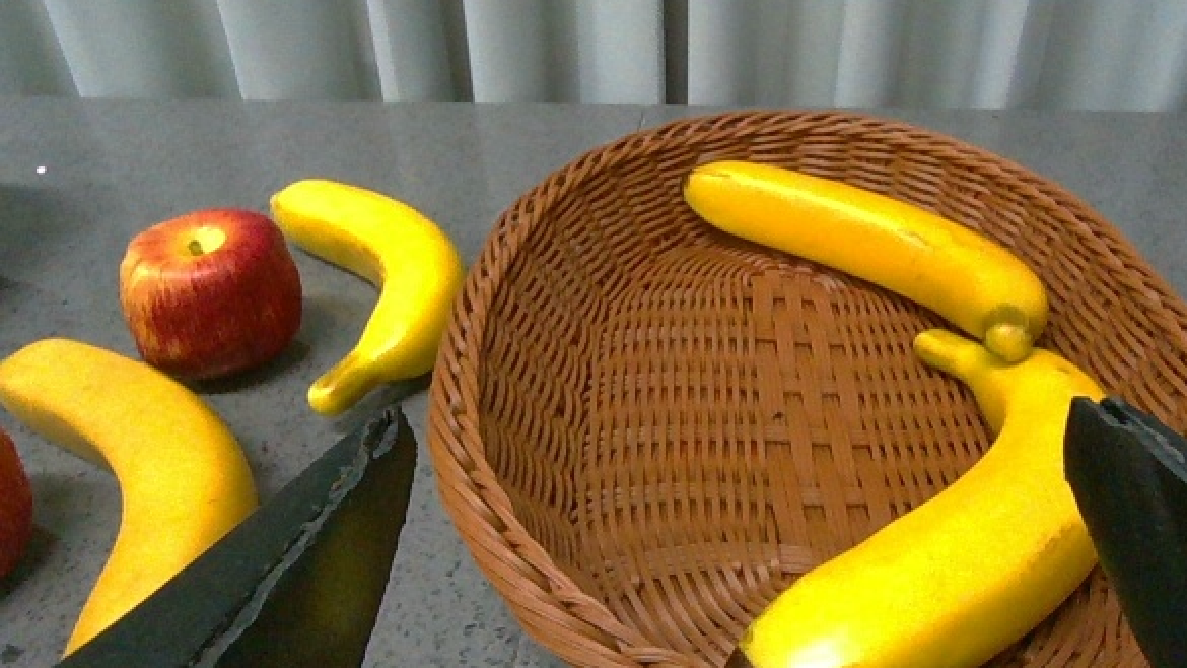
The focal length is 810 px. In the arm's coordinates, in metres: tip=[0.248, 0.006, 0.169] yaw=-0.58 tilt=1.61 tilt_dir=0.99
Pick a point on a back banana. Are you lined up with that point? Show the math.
Back banana: pixel (863, 242)
Where the gripper would land if lowered straight down: below the image
Error right in the image ≈ 0.084 m
Error up in the image ≈ 0.243 m
Image right, in the arm's axes = (cos(yaw), sin(yaw)) = (cos(-0.58), sin(-0.58)) = (0.836, -0.548)
Image up, in the arm's axes = (-sin(yaw), cos(yaw)) = (0.548, 0.836)
Move = error right × image right + error up × image up = 0.084 × (0.836, -0.548) + 0.243 × (0.548, 0.836) = (0.203, 0.157) m
Target = tip + move = (0.248, 0.006) + (0.203, 0.157) = (0.451, 0.163) m
Length of the move = √(0.203² + 0.157²) = 0.257 m
Lined up (within 0.02 m)? 0.257 ≥ 0.02, so no
